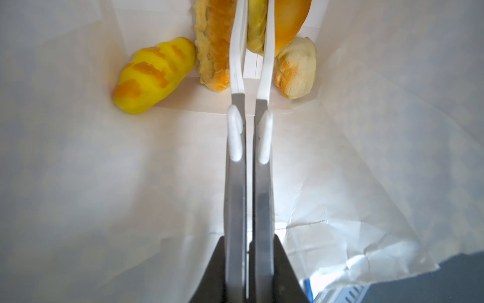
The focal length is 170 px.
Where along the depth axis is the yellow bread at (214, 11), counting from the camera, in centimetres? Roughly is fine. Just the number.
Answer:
18
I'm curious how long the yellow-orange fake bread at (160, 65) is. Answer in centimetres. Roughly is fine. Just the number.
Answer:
12
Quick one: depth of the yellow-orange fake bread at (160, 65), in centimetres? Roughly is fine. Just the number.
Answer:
20
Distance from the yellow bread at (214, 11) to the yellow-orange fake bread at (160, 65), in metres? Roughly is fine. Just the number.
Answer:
0.08
